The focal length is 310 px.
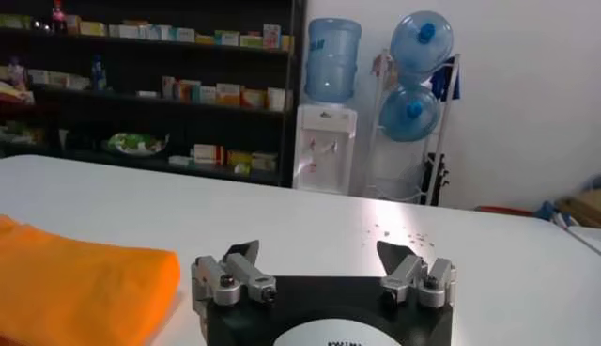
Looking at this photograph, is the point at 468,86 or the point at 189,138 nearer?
the point at 468,86

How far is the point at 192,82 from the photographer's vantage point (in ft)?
6.278

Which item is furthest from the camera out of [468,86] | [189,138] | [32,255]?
[189,138]

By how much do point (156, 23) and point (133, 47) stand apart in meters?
0.229

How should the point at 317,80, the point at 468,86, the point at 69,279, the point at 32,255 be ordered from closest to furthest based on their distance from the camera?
the point at 69,279 → the point at 32,255 → the point at 317,80 → the point at 468,86

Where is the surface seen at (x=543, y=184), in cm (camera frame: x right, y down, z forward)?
(145.4, 6.3, 185.2)

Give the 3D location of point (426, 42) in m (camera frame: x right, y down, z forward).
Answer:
(0.528, -0.564, 1.314)

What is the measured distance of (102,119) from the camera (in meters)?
2.092

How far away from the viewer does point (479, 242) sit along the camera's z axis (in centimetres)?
50.3

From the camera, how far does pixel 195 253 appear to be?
412mm

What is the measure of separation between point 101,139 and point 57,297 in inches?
84.17

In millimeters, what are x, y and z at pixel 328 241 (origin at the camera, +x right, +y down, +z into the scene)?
(37, 102, 469)

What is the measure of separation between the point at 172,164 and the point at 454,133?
170.4 cm

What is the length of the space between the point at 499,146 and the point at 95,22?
8.532 ft

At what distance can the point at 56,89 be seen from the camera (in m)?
1.824

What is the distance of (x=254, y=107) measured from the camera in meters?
1.785

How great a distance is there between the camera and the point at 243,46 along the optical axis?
1644mm

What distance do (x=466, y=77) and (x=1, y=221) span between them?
6.482 feet

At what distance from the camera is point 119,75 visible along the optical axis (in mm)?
2012

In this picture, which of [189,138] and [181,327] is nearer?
[181,327]

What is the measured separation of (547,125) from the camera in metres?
1.753

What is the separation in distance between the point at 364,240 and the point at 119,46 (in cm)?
215.7

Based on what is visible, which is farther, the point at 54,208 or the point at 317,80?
the point at 317,80
